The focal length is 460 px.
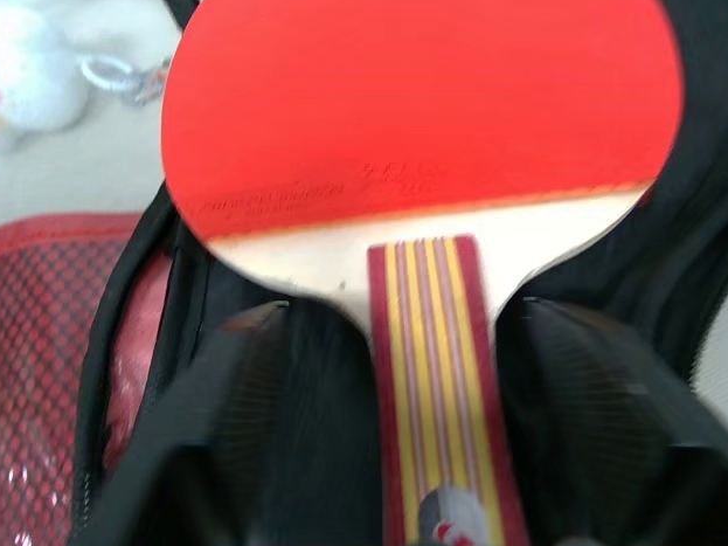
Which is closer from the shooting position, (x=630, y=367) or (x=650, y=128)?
(x=630, y=367)

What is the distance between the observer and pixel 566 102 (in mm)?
117

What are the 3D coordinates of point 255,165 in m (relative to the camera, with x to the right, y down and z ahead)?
(-0.030, -0.030, 0.126)

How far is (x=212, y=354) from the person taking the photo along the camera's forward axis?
0.076m

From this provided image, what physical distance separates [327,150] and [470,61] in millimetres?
45

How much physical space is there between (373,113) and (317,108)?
16 millimetres

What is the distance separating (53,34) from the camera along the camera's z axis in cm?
19.5

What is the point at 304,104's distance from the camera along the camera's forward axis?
0.129m

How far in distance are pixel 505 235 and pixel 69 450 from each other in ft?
0.425

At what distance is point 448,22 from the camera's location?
12.6cm

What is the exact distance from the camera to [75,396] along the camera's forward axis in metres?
0.129

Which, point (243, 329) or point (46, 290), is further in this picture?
point (46, 290)

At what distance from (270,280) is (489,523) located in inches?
2.77

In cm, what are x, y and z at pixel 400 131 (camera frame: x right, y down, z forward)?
(1.0, -3.7, 12.2)

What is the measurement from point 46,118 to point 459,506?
9.05 inches

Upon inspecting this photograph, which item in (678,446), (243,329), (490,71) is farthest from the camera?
(490,71)

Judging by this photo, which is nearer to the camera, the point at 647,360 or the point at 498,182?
the point at 647,360

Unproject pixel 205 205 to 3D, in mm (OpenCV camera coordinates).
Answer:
(-43, -18, 125)

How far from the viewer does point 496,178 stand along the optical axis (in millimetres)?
114

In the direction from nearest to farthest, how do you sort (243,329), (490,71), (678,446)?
(678,446) → (243,329) → (490,71)

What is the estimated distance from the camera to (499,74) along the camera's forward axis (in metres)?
0.121

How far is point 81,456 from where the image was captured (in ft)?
0.389

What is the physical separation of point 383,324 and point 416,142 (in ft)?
0.158
